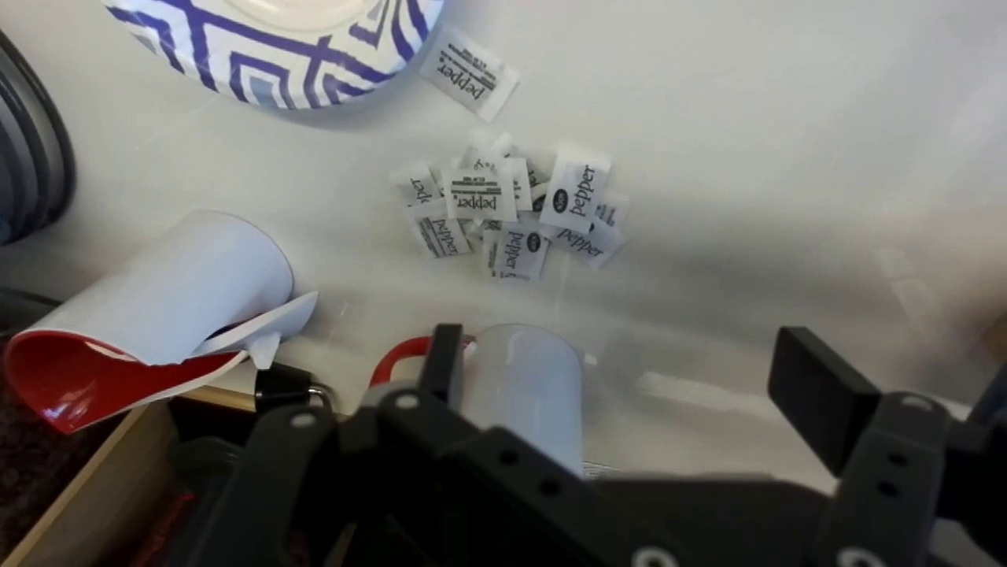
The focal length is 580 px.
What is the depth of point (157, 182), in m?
0.317
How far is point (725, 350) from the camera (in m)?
0.324
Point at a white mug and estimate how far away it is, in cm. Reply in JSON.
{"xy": [526, 385], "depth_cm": 29.3}
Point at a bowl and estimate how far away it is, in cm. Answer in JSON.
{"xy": [275, 59], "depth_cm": 23.8}
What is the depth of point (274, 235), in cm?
32.6
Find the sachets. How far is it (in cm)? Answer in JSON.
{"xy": [482, 195], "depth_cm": 28.1}
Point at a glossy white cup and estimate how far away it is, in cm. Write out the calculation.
Pixel: (181, 276)
Opposite edges: (117, 273), (196, 388)
Size in the image = sqrt((196 - 117)^2 + (388 - 273)^2) = 140 px
Real size ≈ 6.7 cm
Depth = focal length * real size / size in the image = 580 * 6.7 / 140 = 27.8 cm
